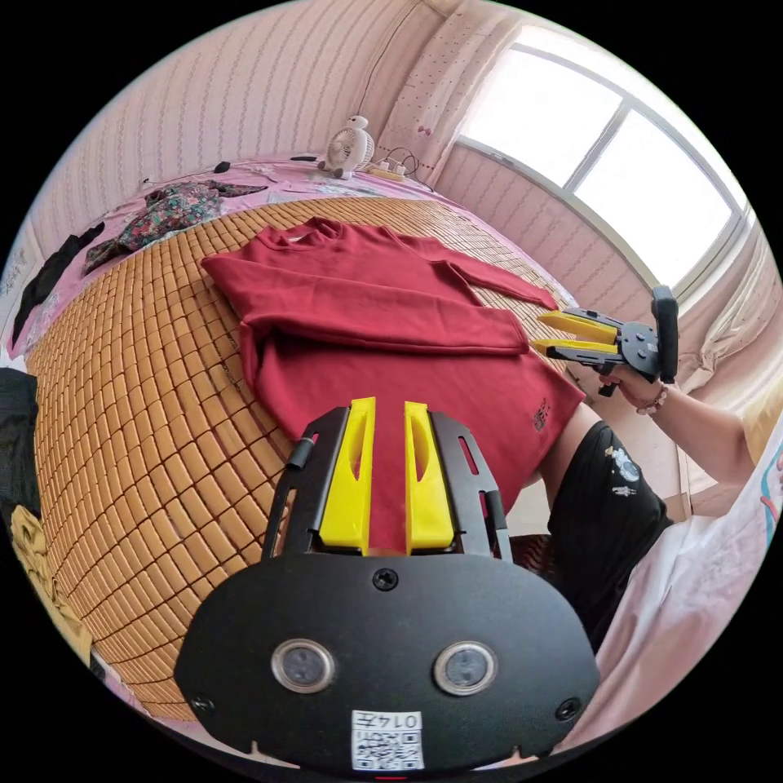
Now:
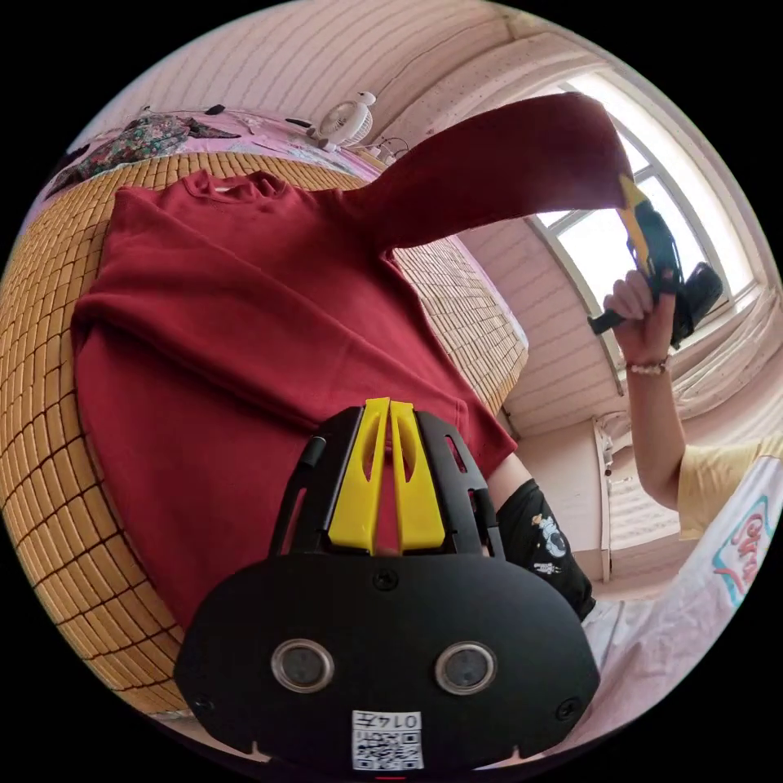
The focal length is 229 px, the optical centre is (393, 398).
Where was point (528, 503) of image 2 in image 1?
[599, 439]
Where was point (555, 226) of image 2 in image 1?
[568, 184]
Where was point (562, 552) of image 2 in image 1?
[635, 477]
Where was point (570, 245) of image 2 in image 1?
[588, 199]
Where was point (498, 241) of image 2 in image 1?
[522, 213]
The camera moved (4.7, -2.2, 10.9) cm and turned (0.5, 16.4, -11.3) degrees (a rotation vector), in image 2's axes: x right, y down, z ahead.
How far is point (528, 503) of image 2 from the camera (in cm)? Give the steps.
In image 1: (599, 439)
Lens distortion: too large to triangulate
Estimated depth ≈ 30.6 cm
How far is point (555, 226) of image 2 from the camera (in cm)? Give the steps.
In image 1: (568, 184)
Lens distortion: too large to triangulate
Estimated depth ≈ 109.4 cm
